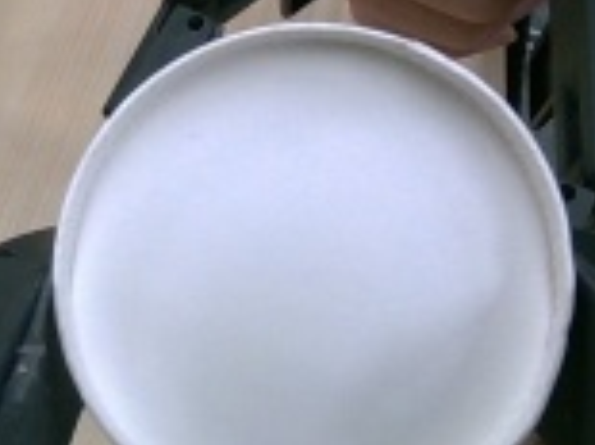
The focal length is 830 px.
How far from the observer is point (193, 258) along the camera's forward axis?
0.261ft

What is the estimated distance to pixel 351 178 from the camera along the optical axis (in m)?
0.078

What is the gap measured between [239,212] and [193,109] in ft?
0.036

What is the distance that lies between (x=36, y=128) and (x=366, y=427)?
19.7 centimetres

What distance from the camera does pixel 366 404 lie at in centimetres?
7.9

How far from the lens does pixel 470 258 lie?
0.077 meters

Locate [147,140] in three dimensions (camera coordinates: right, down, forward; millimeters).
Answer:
(-15, -8, 81)

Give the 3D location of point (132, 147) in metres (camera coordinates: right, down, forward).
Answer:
(-0.016, -0.007, 0.081)

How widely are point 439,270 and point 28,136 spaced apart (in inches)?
7.70

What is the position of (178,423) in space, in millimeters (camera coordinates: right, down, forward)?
(-12, 20, 80)

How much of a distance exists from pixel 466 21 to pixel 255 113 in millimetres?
128

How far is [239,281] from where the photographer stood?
79mm

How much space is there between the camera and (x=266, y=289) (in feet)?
0.259

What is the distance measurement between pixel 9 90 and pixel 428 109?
205mm

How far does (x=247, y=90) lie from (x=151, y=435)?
35 millimetres

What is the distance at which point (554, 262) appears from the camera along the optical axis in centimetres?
7.6

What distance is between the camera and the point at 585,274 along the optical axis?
80 mm

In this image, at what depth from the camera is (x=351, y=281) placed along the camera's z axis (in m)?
0.078
